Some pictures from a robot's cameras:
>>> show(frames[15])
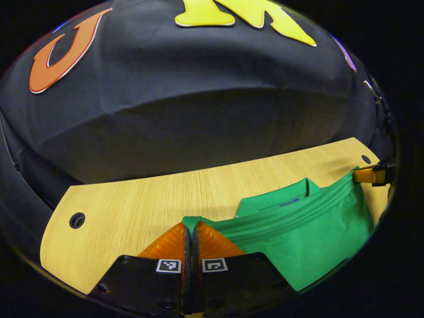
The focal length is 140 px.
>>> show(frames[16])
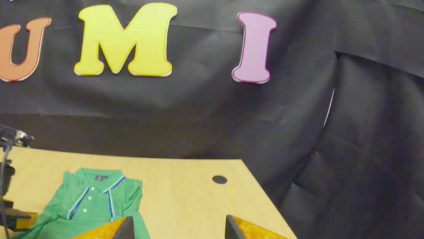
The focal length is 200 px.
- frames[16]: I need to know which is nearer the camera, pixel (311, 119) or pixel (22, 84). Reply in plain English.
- Comparing pixel (311, 119) and pixel (22, 84), the smaller distance from the camera belongs to pixel (22, 84).
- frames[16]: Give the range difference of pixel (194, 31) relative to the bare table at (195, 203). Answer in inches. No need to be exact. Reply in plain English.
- The depth offset of pixel (194, 31) relative to the bare table at (195, 203) is 5 inches.
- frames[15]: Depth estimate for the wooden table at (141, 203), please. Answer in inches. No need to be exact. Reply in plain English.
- The range from the camera to the wooden table at (141, 203) is 9 inches.
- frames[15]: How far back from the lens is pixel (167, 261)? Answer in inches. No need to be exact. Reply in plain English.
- Measured from the camera, pixel (167, 261) is 2 inches away.
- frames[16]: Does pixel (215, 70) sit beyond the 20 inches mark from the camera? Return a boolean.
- True
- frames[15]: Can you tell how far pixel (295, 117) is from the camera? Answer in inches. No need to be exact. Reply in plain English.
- Pixel (295, 117) sits 10 inches from the camera.
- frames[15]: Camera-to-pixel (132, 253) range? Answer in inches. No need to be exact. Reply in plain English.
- Along the camera's viewing axis, pixel (132, 253) is 6 inches out.
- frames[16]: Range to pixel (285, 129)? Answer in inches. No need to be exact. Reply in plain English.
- The camera is separated from pixel (285, 129) by 32 inches.
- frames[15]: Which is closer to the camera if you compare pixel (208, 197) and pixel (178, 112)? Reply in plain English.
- For pixel (208, 197) versus pixel (178, 112), closer to the camera is pixel (178, 112).
